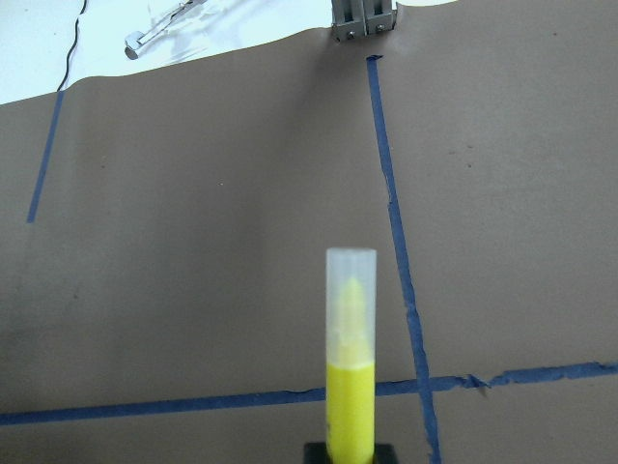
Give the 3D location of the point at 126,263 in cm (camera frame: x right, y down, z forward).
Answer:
(-18.5, 3.3, 45.1)

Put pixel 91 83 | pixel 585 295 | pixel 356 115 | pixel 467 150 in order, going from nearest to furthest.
1. pixel 585 295
2. pixel 467 150
3. pixel 356 115
4. pixel 91 83

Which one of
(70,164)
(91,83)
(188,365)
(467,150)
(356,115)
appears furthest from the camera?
(91,83)

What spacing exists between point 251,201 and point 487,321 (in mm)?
242

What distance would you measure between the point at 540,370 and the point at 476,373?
45 mm

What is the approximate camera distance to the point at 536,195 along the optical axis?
38.6 centimetres

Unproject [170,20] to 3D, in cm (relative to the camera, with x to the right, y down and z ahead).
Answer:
(-23.7, -35.5, 75.6)

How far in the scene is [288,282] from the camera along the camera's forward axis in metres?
0.403

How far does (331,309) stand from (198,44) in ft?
2.299

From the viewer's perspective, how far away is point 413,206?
407 millimetres

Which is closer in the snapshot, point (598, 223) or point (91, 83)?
point (598, 223)

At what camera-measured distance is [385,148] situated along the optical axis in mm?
438

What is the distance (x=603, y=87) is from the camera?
0.415 metres

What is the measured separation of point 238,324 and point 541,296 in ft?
0.825

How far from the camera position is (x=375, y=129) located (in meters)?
0.451

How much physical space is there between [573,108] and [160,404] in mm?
455

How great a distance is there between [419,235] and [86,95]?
457 mm

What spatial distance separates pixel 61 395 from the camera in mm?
406

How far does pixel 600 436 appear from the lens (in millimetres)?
305

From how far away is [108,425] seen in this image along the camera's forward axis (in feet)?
1.262

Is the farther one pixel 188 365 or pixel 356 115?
pixel 356 115

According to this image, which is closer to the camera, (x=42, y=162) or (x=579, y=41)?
(x=579, y=41)

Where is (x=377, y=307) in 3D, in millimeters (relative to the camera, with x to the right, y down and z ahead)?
(56, 65, 376)
